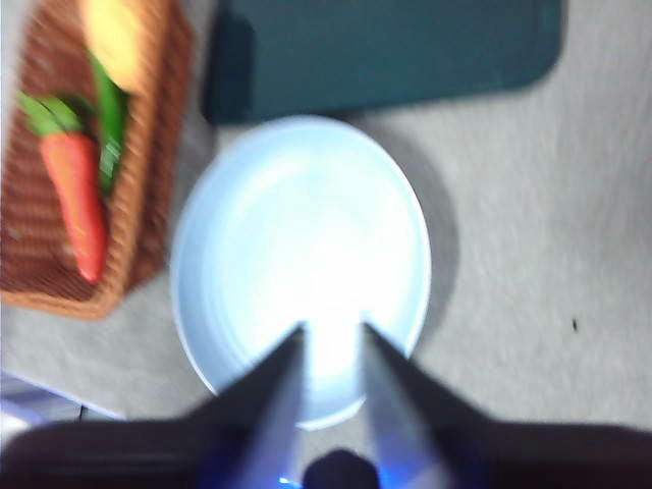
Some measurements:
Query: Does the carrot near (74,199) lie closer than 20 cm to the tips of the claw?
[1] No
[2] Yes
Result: [1]
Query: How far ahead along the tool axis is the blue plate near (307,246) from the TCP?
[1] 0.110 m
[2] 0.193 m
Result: [2]
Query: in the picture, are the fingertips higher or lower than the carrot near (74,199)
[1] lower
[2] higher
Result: [1]
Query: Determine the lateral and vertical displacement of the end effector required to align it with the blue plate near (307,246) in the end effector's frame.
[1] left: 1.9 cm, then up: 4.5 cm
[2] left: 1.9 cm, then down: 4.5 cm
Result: [2]
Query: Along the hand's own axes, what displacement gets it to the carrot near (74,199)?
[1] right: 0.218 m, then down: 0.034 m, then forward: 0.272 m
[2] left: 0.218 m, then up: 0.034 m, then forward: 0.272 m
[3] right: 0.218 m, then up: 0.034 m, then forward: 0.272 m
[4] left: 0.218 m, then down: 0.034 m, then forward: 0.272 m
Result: [4]
